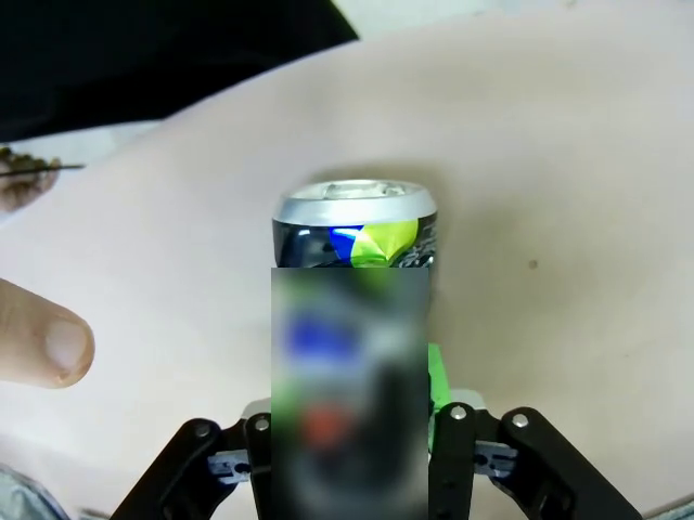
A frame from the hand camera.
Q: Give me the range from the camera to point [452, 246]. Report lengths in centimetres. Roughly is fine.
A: 14
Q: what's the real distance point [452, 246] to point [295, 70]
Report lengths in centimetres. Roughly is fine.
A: 9
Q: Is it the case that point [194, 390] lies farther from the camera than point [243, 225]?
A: yes
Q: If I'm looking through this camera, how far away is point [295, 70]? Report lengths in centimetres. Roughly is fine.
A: 13
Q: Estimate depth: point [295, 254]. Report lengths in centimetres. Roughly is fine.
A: 10
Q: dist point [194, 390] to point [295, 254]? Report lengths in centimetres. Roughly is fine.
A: 13
